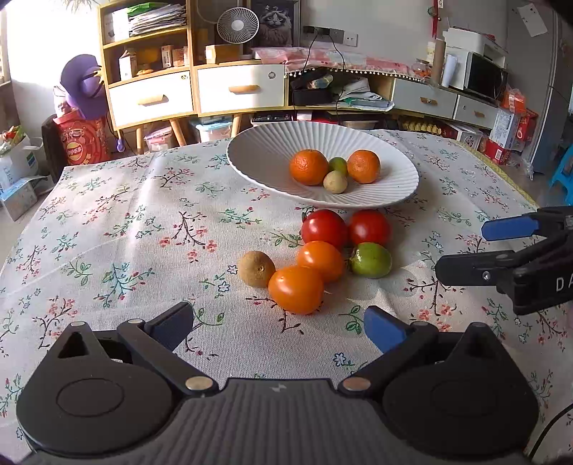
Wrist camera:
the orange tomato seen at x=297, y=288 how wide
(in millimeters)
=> 35 mm
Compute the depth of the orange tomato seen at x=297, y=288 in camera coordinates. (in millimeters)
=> 163 mm
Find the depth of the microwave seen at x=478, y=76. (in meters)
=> 0.96 m
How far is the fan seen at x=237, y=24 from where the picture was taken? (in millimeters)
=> 834 mm
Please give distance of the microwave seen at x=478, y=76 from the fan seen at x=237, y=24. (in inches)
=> 52 in
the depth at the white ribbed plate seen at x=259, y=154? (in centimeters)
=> 29 cm
